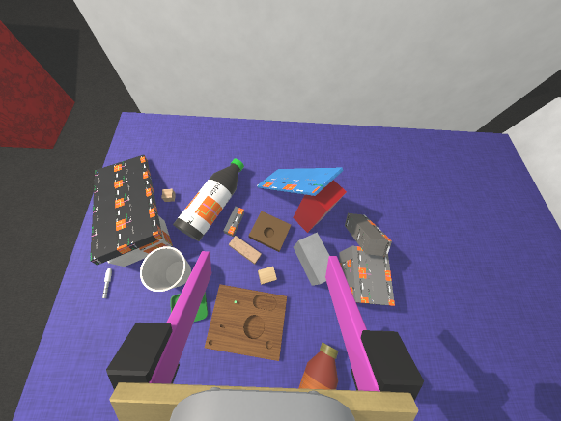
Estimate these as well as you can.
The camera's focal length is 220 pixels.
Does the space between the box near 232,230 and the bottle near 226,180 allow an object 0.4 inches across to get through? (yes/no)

Yes.

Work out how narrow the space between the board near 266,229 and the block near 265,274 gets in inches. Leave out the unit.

1.4

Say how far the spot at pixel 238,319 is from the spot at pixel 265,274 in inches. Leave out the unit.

3.7

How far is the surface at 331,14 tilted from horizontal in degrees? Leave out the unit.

90

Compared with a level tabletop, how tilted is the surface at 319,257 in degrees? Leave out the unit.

0

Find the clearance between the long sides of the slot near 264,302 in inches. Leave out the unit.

0.9

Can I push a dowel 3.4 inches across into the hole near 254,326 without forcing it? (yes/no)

No.

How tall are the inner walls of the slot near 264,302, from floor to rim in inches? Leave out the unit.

0.3

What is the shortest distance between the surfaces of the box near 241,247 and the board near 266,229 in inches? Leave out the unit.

0.6

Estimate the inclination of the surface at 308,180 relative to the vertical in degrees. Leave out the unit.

38

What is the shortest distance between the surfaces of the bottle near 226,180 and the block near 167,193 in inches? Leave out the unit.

2.0

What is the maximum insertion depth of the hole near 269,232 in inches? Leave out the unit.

0.4

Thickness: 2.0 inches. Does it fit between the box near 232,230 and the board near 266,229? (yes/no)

No.

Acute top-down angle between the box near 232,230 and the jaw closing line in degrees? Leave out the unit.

71

